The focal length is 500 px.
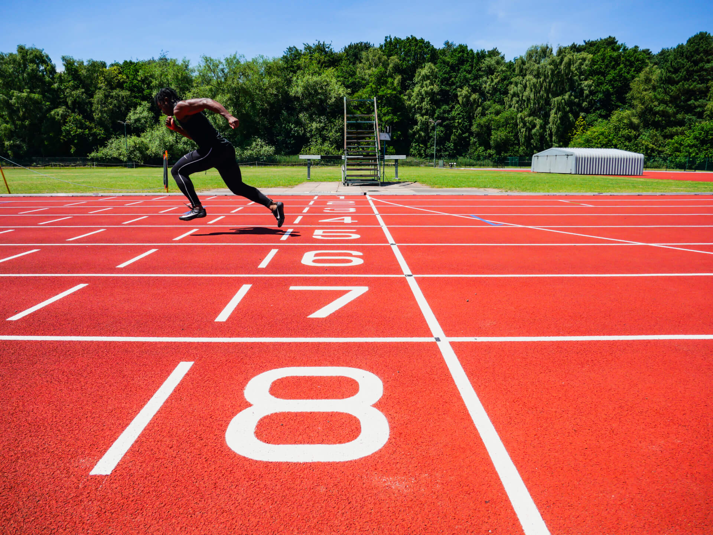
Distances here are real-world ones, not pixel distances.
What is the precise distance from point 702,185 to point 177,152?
187 feet

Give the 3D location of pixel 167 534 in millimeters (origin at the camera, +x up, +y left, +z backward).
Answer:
(-1200, 850, -2264)

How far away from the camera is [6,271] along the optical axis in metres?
7.33

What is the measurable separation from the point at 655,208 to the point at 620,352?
14039 mm

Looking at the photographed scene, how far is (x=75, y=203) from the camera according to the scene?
17.0 meters

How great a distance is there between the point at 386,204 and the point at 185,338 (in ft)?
42.0

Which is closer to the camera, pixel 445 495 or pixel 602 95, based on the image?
pixel 445 495

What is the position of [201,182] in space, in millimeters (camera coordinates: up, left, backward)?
(4860, 8820, -28734)

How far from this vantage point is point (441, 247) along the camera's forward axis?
923 centimetres

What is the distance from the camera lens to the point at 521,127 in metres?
69.7

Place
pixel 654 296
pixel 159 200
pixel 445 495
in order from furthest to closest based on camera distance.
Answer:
1. pixel 159 200
2. pixel 654 296
3. pixel 445 495

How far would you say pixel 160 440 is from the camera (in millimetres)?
2996

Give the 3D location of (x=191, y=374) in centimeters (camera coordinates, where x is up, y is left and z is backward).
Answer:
(-83, 127, -390)

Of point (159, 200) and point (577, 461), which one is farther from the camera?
point (159, 200)

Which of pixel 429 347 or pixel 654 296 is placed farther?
pixel 654 296

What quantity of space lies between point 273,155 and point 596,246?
206 ft

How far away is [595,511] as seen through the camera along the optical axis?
242 centimetres

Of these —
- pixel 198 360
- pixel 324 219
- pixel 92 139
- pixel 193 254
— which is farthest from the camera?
pixel 92 139

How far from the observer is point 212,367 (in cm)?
402

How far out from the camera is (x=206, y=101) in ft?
27.3

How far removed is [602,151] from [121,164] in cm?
5877

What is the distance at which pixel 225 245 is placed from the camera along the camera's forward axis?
30.6 feet

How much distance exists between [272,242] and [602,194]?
53.9ft
